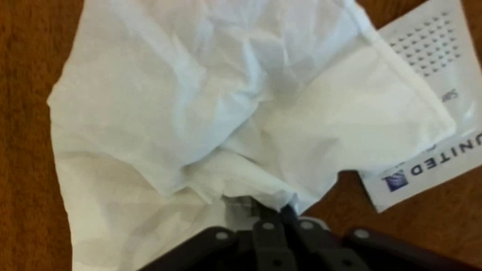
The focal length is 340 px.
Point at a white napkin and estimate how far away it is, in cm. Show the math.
Position in the image: (228, 99)
Edge pixels: (55, 163), (375, 30)
Size in the image = √((375 − 55)² + (163 − 30)²) = 347 px
True size ≈ 14.1 cm
Distance from the camera = focal length × true size ÷ size in the image = 340 × 14.1 ÷ 347 = 13.8 cm
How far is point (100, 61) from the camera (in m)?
0.13
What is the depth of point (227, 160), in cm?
14.1
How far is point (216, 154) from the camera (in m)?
0.14
